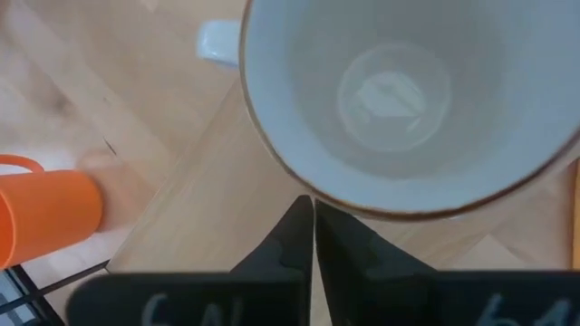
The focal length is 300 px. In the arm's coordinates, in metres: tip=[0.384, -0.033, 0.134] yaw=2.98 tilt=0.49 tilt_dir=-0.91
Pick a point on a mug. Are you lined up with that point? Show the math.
Mug: at (51, 199)
Where the gripper would land: (366, 178)
Offset right in the image ≈ -0.280 m
Offset up in the image ≈ -0.022 m
Image right, in the arm's axes = (cos(yaw), sin(yaw)) = (cos(2.98), sin(2.98)) = (-0.987, 0.161)
Image up, in the arm's axes = (-sin(yaw), cos(yaw)) = (-0.161, -0.987)
Move = offset right * image right + offset up * image up = -0.280 * (-0.987, 0.161) + (-0.022) * (-0.161, -0.987) = (0.280, -0.023) m
Target = tip + move = (0.384, -0.033) + (0.280, -0.023) = (0.664, -0.056) m
Distance to move = sqrt(0.280^2 + (-0.023)^2) = 0.281 m
Lined up (within 0.02 m)? 0.281 >= 0.02, so no
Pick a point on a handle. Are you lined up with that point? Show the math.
Handle: at (31, 163)
Where the gripper would land: (366, 178)
Offset right in the image ≈ -0.362 m
Offset up in the image ≈ 0.010 m
Image right, in the arm's axes = (cos(yaw), sin(yaw)) = (cos(2.98), sin(2.98)) = (-0.987, 0.161)
Image up, in the arm's axes = (-sin(yaw), cos(yaw)) = (-0.161, -0.987)
Move = offset right * image right + offset up * image up = -0.362 * (-0.987, 0.161) + 0.010 * (-0.161, -0.987) = (0.356, -0.068) m
Target = tip + move = (0.384, -0.033) + (0.356, -0.068) = (0.740, -0.101) m
Distance to move = sqrt(0.356^2 + (-0.068)^2) = 0.362 m
Lined up (within 0.02 m)? 0.362 >= 0.02, so no
